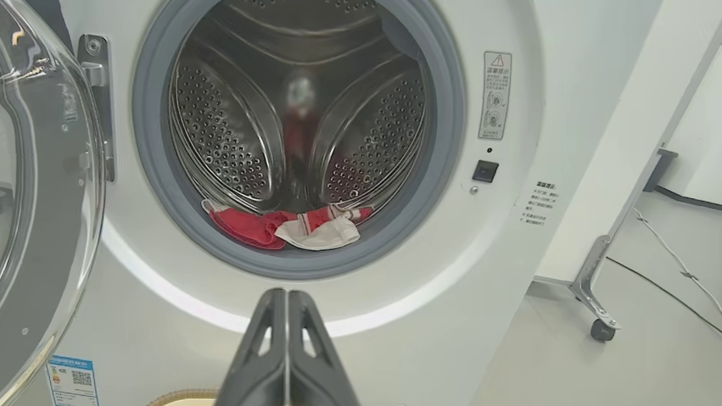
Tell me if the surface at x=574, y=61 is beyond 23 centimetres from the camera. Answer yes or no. yes
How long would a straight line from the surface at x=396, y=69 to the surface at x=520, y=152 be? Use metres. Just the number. 0.166
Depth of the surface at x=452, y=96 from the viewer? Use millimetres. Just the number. 462
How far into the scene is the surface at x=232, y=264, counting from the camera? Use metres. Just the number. 0.503
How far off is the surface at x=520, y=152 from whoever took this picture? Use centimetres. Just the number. 47.9
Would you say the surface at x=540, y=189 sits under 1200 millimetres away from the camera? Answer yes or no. yes
